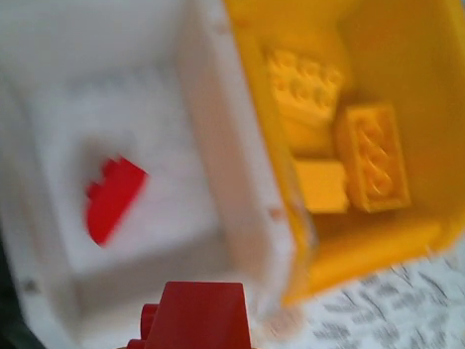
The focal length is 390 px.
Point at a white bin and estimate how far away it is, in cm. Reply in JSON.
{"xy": [76, 76], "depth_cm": 23.6}
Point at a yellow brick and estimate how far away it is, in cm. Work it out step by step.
Position in the image: (321, 177)
Edges: (321, 161), (321, 212)
Span in pixels = 212 − 161 = 51 px
Actual span ≈ 3.2 cm
Distance from the camera = focal length × actual span / span in pixels = 390 × 3.2 / 51 = 24.5 cm
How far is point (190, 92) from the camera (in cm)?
23.3
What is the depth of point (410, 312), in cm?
26.8
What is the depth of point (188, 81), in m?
0.231
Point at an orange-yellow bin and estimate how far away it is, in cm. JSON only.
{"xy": [401, 44], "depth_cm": 21.8}
